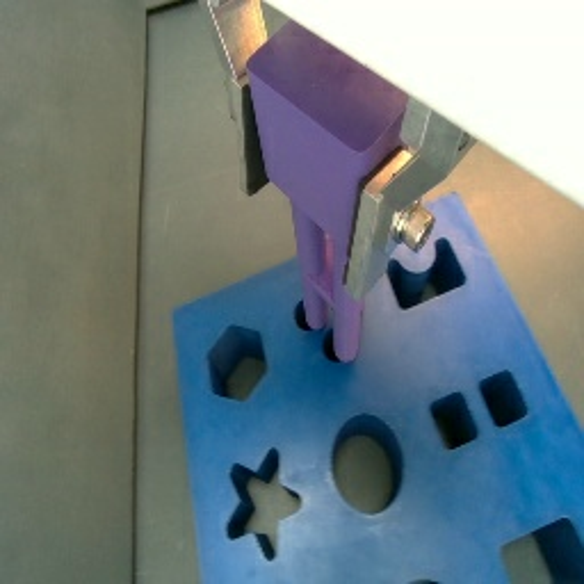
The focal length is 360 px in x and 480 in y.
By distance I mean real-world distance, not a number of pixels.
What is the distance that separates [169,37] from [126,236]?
0.840 feet

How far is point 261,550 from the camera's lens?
0.671ft

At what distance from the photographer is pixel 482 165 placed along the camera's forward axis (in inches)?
13.43

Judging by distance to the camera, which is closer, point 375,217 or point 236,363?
point 375,217

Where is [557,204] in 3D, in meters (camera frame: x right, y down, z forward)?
(0.244, -0.061, 0.316)

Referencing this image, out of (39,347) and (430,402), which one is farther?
(39,347)

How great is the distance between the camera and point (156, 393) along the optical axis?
300mm

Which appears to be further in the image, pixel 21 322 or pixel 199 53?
pixel 199 53

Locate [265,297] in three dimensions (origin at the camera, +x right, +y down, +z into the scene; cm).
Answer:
(-1.4, 0.2, 26.2)

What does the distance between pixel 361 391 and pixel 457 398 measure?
61 mm

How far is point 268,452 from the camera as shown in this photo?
224mm

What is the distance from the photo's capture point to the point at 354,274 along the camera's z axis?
0.457 ft

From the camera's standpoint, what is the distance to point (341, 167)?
125 millimetres

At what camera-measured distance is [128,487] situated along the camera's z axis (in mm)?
268

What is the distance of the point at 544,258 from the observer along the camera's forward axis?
0.300 meters

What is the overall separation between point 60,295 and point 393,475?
27.4 centimetres

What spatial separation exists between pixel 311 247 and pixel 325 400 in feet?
0.268

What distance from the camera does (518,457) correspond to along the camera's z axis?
20.5 cm

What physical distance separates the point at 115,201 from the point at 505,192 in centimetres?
37.0

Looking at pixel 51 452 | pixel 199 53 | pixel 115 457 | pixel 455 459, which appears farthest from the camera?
pixel 199 53

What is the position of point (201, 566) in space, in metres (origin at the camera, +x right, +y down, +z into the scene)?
(-0.048, 0.118, 0.205)

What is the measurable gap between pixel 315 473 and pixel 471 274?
148mm

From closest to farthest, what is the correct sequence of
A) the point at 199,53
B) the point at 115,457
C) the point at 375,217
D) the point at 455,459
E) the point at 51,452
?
the point at 375,217, the point at 455,459, the point at 51,452, the point at 115,457, the point at 199,53
